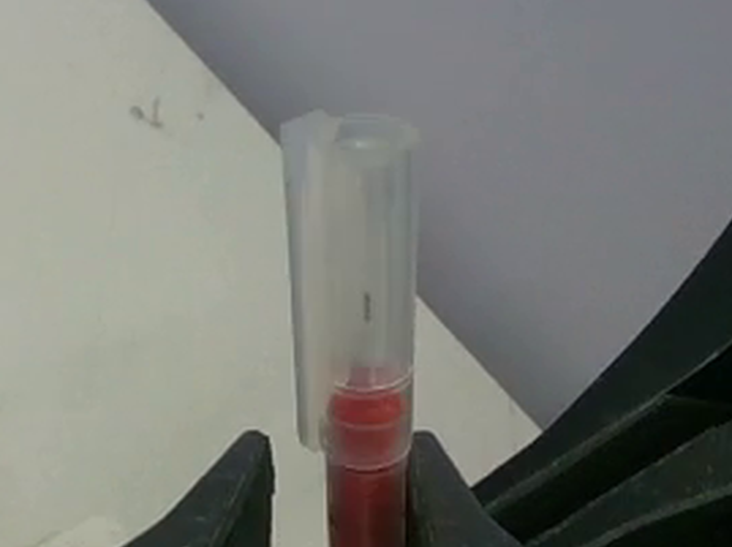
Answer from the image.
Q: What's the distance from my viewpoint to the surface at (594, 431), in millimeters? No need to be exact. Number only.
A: 160
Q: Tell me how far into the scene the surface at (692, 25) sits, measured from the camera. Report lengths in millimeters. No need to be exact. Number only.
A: 685
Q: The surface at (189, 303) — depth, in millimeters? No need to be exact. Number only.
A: 648
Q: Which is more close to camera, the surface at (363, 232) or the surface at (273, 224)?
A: surface at (363, 232)
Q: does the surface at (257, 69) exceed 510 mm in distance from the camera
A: Yes.
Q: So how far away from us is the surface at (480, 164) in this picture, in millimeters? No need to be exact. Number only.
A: 787
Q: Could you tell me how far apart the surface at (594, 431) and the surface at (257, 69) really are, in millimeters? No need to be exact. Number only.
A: 736
